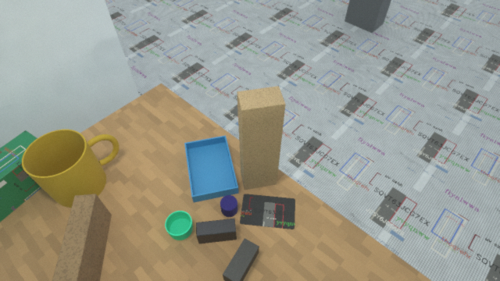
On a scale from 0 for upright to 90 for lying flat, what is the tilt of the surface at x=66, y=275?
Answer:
90°.
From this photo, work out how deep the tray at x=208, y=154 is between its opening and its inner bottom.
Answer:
0.6 inches.
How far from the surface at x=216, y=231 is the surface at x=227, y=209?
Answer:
1.7 inches.
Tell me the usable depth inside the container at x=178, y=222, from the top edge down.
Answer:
0.8 inches.
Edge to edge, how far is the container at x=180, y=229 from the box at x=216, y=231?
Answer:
0.3 inches.
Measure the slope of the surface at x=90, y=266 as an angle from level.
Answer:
90°.
